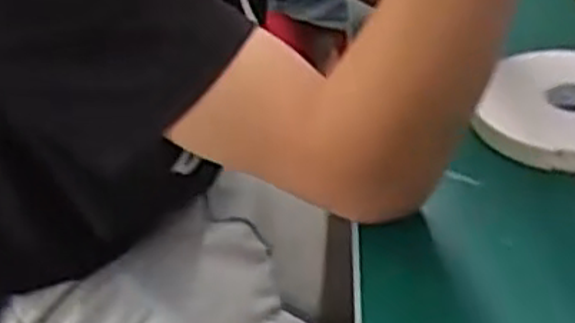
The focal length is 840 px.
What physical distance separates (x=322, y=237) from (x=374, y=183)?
0.290m

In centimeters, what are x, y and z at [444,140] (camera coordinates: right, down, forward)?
(8.7, -1.2, 47.0)

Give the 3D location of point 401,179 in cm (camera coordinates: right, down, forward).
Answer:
(6.5, 1.0, 48.4)

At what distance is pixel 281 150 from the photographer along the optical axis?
0.475m

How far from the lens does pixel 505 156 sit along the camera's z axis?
52.8 centimetres

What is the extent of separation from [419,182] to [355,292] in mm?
76

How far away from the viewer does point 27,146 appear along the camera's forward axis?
572mm

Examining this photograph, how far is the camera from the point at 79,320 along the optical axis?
0.674 meters

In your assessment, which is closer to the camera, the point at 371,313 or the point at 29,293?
the point at 371,313

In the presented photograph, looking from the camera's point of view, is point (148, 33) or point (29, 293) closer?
point (148, 33)

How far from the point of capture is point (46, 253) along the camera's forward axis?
2.142 feet

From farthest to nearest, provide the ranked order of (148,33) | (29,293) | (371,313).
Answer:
(29,293)
(371,313)
(148,33)

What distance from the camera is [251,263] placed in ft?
2.499

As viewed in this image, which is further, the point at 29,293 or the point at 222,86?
the point at 29,293

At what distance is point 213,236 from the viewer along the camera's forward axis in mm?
746

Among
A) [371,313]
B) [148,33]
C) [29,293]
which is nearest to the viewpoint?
[148,33]

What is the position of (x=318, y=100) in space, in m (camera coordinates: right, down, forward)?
(0.017, -0.033, 0.454)

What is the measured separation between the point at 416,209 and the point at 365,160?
49 millimetres

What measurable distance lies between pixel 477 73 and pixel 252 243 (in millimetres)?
380

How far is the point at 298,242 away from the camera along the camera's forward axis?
0.775 meters

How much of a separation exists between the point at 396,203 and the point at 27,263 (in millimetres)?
311

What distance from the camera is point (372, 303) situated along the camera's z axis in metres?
0.508
